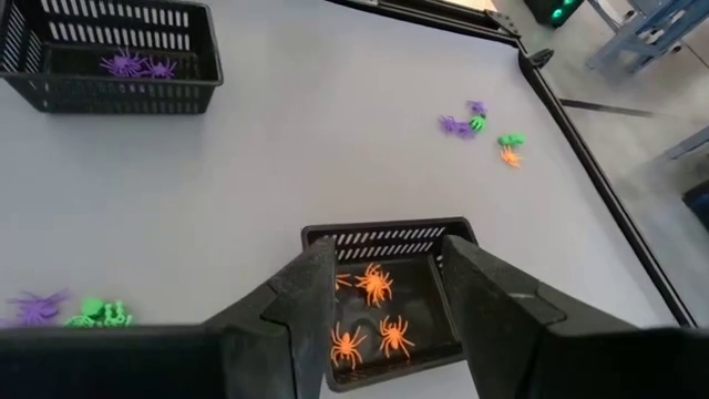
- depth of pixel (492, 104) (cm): 51
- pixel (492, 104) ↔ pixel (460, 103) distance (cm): 6
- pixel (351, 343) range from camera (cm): 28
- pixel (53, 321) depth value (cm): 23
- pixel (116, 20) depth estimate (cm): 33
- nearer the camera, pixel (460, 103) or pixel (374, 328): pixel (374, 328)
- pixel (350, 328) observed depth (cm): 28
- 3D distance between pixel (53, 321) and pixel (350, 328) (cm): 20
